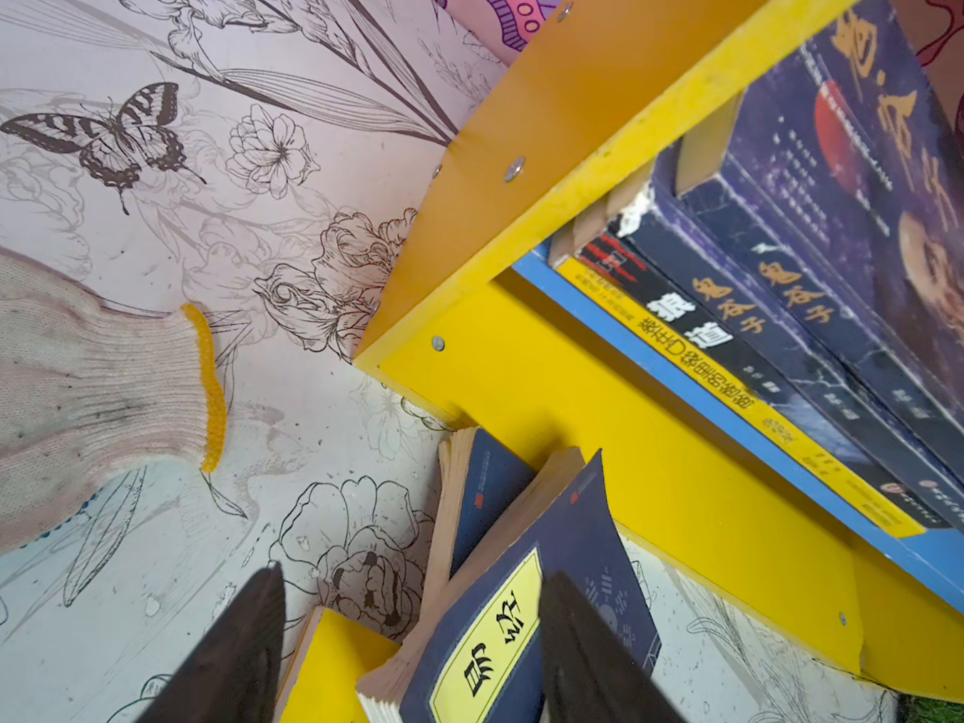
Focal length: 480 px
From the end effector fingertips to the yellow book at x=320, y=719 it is 0.150 m.
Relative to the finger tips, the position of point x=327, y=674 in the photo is lower.
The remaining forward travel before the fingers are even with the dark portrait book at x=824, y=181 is 0.089 m.
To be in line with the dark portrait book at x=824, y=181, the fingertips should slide 0.127 m right.
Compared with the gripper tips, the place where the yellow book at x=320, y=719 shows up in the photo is lower.
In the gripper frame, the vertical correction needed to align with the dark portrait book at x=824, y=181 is 0.058 m up.
